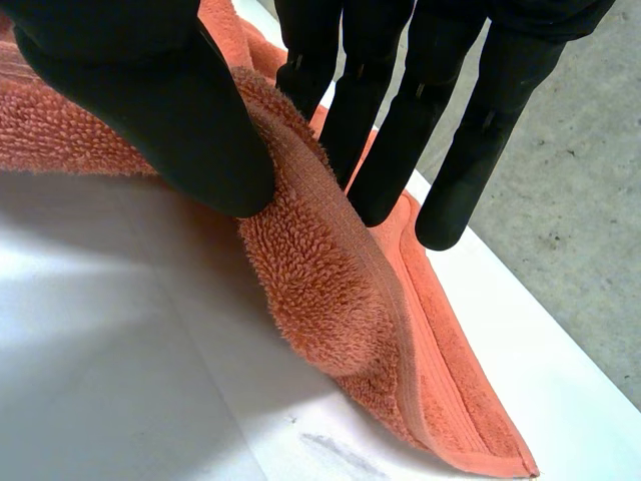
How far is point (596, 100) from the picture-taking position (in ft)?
1.69

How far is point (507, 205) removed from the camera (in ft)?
1.91

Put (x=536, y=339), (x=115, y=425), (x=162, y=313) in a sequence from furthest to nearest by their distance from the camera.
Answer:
(x=536, y=339)
(x=162, y=313)
(x=115, y=425)

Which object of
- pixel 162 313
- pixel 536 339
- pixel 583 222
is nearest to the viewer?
pixel 162 313

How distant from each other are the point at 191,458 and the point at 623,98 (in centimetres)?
62.2

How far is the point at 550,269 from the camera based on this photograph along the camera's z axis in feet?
1.81

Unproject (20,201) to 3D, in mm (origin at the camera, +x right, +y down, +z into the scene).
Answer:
(-107, -13, 141)

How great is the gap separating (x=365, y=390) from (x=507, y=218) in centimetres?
50.2

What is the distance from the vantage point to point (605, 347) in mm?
520

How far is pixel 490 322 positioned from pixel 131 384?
12.61 inches

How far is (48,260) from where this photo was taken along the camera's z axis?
0.13 m

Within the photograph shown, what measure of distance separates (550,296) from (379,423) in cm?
48.4

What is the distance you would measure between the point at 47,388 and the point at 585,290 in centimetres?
61.0

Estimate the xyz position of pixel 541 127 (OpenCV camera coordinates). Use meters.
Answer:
(0.316, -0.154, 0.552)

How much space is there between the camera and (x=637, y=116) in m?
0.49

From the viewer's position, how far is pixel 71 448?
0.10m

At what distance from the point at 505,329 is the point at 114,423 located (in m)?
0.35

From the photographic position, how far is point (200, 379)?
0.453 feet

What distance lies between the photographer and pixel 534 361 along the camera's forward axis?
36.4 cm

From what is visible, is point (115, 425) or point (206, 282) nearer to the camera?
point (115, 425)

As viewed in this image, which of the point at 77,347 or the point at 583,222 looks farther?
the point at 583,222

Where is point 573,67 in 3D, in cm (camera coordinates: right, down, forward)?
(34.6, -22.9, 52.7)
